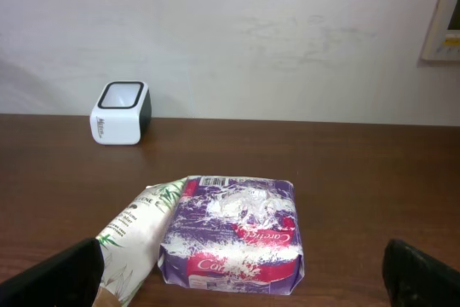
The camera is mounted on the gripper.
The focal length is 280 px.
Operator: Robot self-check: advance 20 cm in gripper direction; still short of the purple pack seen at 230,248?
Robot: no
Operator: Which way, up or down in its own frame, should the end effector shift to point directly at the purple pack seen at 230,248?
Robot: down
